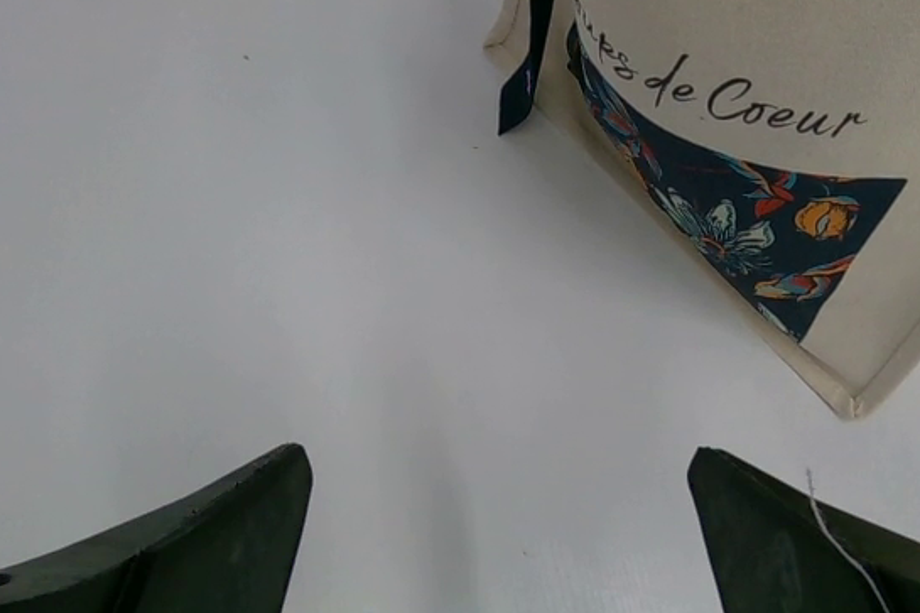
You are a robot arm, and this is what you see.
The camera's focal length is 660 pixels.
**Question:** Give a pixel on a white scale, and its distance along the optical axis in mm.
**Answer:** Not in frame

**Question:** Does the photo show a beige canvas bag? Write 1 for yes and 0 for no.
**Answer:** 1

